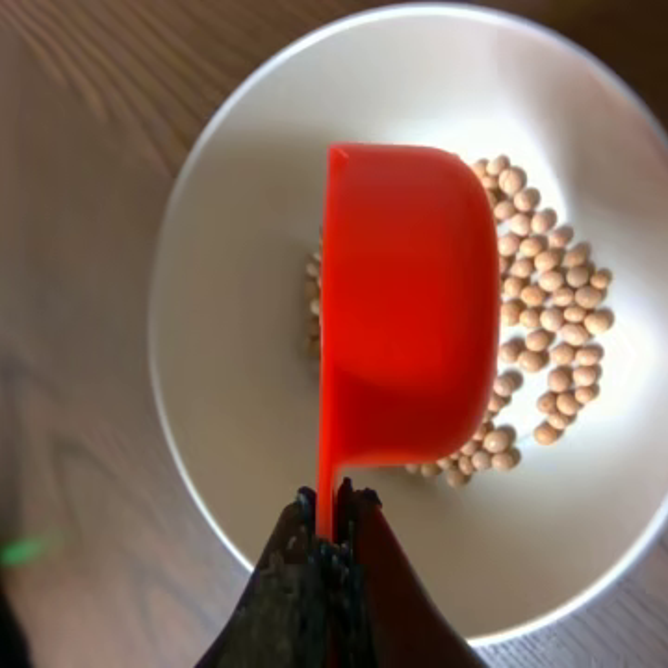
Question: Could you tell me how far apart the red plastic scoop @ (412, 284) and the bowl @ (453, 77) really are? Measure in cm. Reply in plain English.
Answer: The estimated distance from the bowl @ (453, 77) to the red plastic scoop @ (412, 284) is 9.1 centimetres.

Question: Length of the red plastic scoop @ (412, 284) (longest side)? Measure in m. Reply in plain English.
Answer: At full length, the red plastic scoop @ (412, 284) measures close to 0.053 metres.

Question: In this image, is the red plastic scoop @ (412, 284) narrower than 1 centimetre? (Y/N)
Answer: N

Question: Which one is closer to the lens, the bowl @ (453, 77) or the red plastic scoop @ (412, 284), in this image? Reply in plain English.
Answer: Of the two, the bowl @ (453, 77) and the red plastic scoop @ (412, 284), the one nearest the camera is the red plastic scoop.

